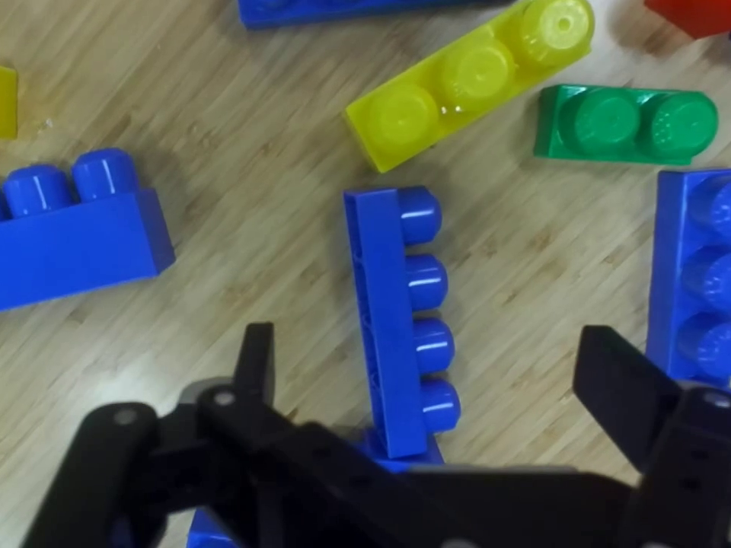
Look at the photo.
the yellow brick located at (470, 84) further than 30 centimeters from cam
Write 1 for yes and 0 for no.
0
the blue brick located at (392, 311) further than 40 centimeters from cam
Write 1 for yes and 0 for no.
0
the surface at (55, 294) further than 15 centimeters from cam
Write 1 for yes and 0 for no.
1
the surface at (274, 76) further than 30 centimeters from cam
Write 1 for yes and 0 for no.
0
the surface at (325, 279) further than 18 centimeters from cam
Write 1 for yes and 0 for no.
1
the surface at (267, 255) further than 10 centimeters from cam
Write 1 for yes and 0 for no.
1
